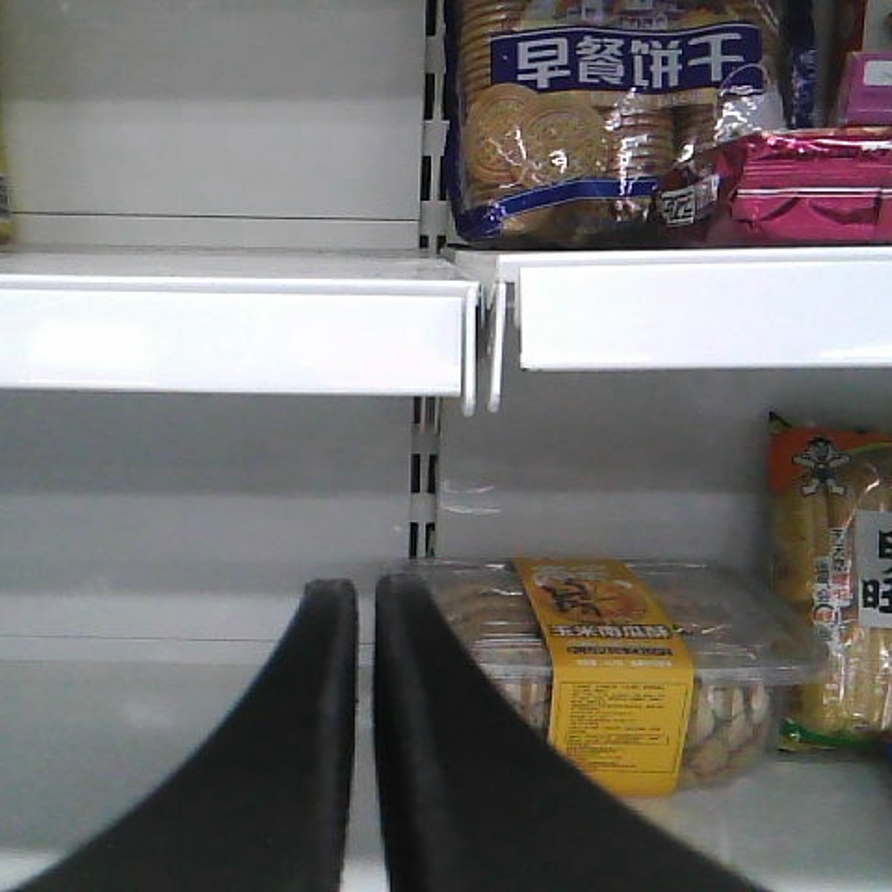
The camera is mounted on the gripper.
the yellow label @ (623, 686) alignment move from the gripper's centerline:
Right 141 mm / down 234 mm.
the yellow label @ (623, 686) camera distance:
483 mm.
